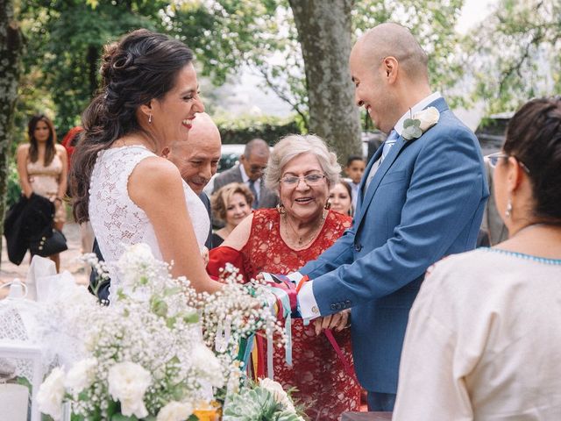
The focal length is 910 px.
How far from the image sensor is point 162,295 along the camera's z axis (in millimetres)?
2250

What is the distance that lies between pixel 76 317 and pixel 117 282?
1019mm

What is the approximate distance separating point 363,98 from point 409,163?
396mm

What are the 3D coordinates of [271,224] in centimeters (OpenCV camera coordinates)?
(-4, 7, 435)

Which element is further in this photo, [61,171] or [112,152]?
[61,171]

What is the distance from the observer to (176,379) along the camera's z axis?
221 cm

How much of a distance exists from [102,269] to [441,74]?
22.6 metres

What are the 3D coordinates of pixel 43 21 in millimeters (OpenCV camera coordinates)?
(-6330, -5043, 24391)

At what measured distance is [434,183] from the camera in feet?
11.1

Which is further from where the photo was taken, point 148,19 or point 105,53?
point 148,19

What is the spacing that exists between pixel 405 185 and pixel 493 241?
20.2 feet

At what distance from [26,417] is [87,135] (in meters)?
1.12

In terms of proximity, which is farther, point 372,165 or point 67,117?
point 67,117

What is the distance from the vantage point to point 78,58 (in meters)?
23.6

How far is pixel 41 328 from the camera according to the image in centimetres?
235

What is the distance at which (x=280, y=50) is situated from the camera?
24.2m

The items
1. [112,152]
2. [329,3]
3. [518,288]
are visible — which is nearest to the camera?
[518,288]

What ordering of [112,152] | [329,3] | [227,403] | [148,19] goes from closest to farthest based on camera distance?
[227,403]
[112,152]
[329,3]
[148,19]

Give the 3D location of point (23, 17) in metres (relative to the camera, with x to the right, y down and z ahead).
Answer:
(-6.56, -4.90, 23.28)

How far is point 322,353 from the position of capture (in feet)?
13.5

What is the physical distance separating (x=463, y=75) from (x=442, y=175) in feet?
60.2

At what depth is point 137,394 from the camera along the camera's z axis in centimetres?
209

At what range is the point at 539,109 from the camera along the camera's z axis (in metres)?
1.99
